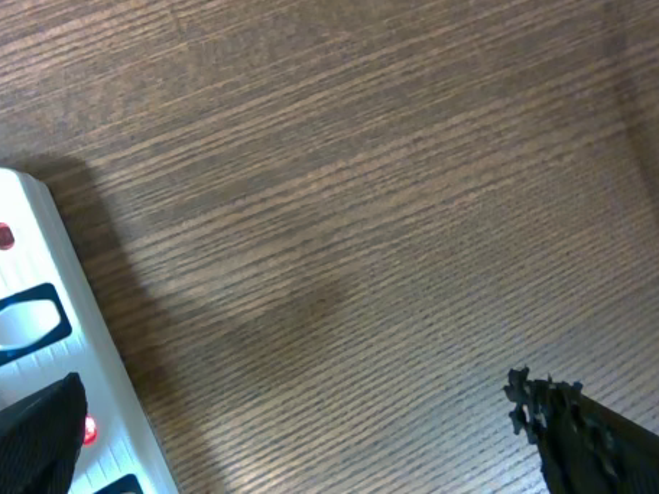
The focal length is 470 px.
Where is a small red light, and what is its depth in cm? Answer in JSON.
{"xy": [0, 231], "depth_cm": 12.2}
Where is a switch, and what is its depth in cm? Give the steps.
Position in the image: (25, 321)
Edges: (8, 305), (28, 345)
Span in the image = sqrt((28 - 8)^2 + (345 - 305)^2) = 45 px
Physical span ≈ 1.1 cm
Depth = focal length * physical span / span in the image = 470 * 1.1 / 45 = 11.5 cm
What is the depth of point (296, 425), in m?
0.14
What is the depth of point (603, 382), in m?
0.15
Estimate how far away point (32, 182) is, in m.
0.13
